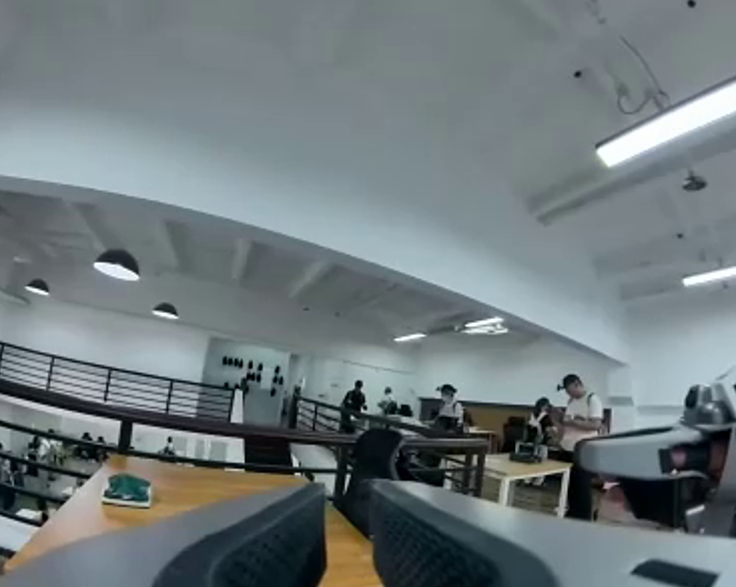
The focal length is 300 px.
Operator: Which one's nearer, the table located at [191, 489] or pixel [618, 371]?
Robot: the table located at [191, 489]
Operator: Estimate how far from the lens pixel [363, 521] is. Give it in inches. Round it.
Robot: 36 inches
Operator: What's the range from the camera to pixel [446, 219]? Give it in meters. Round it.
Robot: 2.59 meters
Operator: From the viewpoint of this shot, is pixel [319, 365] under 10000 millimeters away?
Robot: yes
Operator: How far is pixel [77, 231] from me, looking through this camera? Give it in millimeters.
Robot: 4383 millimeters
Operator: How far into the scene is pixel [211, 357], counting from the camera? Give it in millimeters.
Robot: 6456 millimeters
